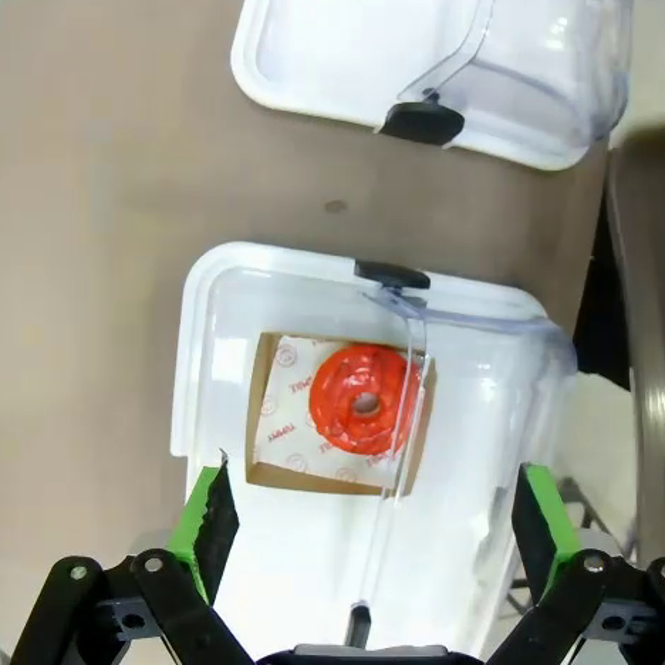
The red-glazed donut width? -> About 7.2 centimeters
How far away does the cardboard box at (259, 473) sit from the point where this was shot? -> About 41.8 centimeters
